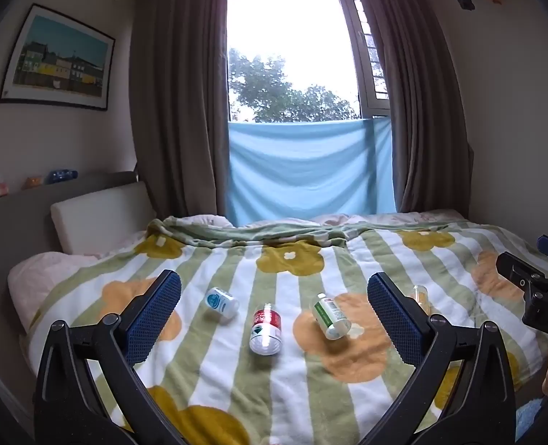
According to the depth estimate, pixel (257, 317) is 0.460 m from the camera.
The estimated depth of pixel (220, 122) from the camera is 1.119 m.
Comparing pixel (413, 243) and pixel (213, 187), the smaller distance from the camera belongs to pixel (413, 243).
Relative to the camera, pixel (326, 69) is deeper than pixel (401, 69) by 0.240 m.
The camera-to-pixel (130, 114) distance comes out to 1.062 m.
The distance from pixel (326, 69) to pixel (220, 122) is 0.780 m.
